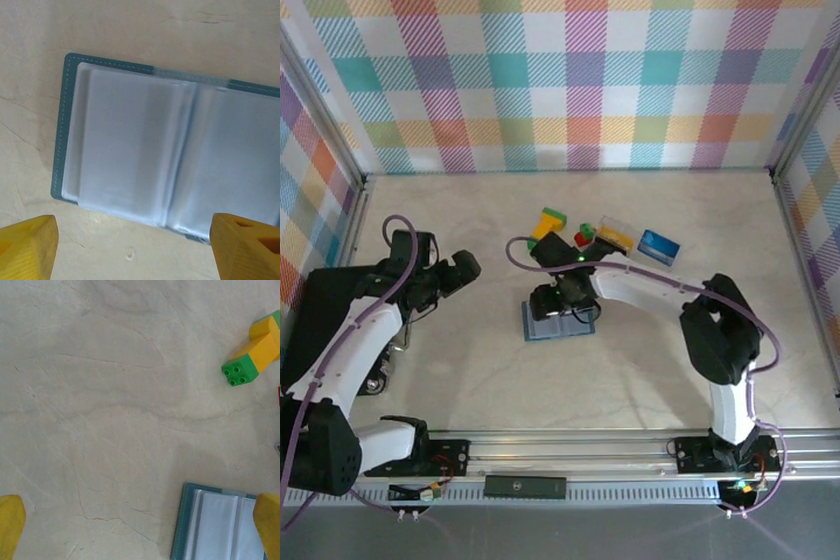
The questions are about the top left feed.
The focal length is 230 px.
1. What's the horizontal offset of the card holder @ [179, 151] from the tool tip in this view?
Right by 28 mm
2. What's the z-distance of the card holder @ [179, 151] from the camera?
Approximately 139 mm
